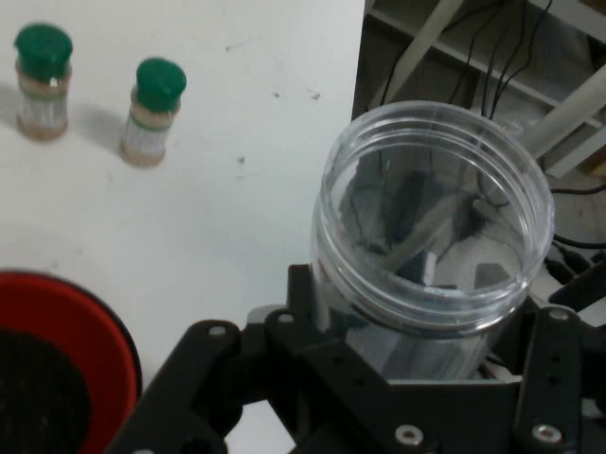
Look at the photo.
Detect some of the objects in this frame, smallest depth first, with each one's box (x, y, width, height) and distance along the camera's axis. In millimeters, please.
red bowl: [0, 271, 141, 183]; 374 mm
green-capped spice bottle: [14, 24, 59, 116]; 392 mm
green-capped spice bottle: [121, 58, 66, 108]; 418 mm

